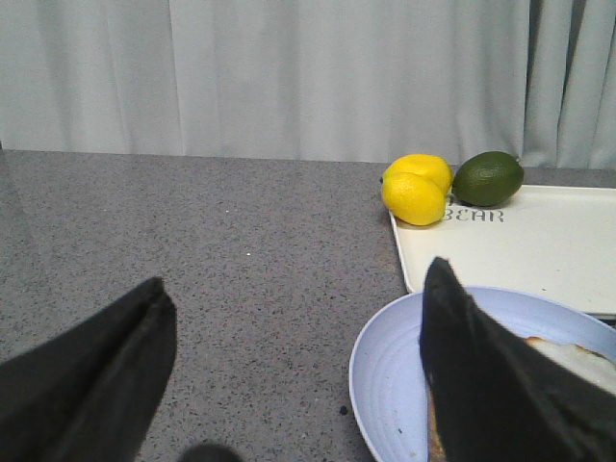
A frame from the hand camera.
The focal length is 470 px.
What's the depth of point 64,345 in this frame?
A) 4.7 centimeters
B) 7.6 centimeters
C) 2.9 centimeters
B)
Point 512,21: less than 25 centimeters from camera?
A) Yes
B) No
B)
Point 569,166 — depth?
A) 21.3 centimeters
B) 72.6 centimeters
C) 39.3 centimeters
B)
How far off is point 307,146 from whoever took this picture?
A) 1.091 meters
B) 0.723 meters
B)
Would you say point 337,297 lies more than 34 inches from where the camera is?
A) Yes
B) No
B)
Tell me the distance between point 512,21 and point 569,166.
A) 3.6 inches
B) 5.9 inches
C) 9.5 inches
C)
